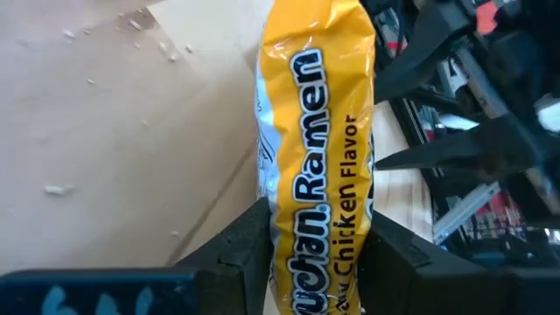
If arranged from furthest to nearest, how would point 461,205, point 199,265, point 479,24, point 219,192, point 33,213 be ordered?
point 461,205 > point 479,24 > point 219,192 > point 33,213 > point 199,265

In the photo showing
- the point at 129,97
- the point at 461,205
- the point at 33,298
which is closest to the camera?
the point at 33,298

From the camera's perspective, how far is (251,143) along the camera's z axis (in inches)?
6.52

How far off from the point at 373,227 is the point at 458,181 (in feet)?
1.725

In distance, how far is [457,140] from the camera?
0.539ft

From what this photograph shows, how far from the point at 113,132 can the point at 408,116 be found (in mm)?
455

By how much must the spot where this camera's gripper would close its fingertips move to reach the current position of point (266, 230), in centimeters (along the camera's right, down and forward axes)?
(-1.5, 0.2, -2.4)

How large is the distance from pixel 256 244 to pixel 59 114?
7.9 cm

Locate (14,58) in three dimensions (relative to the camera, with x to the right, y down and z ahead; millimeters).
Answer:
(-83, -32, 87)

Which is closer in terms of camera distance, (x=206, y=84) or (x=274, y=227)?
(x=274, y=227)

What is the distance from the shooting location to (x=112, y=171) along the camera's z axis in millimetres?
101

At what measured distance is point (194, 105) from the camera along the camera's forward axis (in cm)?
13.9

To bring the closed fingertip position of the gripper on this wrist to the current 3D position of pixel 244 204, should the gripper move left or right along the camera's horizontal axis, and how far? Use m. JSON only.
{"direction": "left", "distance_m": 0.030}

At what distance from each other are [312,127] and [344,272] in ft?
0.139

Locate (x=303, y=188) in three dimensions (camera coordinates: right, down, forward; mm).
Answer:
(6, 8, 78)

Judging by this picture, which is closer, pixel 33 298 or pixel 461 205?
pixel 33 298

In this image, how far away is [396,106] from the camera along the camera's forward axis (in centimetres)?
46.1

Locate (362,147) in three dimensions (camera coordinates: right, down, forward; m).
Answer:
(0.021, -0.003, 0.074)

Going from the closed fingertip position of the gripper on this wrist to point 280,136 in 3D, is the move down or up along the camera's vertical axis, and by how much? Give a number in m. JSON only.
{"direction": "up", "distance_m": 0.026}

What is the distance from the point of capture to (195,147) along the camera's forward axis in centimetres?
13.3

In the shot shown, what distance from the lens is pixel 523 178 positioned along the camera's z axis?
0.176 meters

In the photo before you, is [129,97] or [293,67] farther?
[129,97]

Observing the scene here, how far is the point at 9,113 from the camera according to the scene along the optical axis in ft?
0.272

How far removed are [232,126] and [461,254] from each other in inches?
25.41

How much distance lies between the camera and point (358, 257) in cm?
8.7

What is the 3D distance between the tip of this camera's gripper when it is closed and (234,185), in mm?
52
